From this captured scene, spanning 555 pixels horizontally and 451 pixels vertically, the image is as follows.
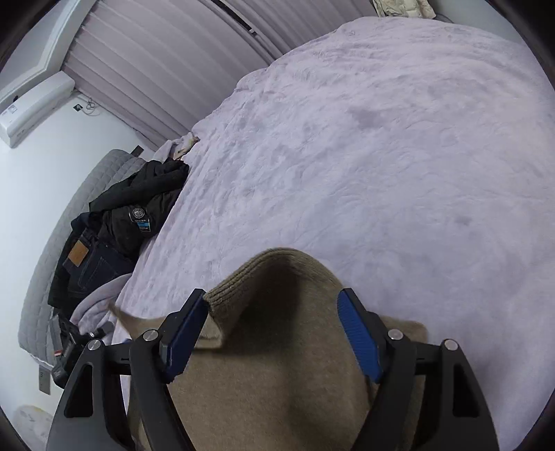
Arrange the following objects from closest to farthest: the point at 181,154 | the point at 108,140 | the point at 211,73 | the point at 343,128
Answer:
the point at 343,128 < the point at 181,154 < the point at 211,73 < the point at 108,140

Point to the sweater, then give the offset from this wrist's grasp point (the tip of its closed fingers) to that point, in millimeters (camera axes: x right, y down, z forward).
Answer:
(278, 382), offset (4, 81, 17)

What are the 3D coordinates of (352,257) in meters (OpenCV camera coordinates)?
(0.067, 0.016, 0.167)

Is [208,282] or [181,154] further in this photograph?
[181,154]

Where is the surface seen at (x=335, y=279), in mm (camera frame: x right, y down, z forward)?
(47, 30, 150)

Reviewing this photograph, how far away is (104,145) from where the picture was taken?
132.9cm

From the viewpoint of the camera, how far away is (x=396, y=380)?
4.7cm

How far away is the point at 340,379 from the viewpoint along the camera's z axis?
0.12m

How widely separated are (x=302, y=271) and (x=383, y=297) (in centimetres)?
6.5

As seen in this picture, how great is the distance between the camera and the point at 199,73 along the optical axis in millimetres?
1199

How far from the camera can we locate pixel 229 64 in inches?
45.56

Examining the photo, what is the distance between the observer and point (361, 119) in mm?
225

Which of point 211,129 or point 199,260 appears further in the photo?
point 211,129

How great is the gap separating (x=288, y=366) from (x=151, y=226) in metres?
0.58

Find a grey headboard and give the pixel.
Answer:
(45, 278)

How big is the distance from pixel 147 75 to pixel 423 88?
6.302 feet

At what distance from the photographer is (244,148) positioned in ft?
1.45

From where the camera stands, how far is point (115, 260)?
23.62 inches

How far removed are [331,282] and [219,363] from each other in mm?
144
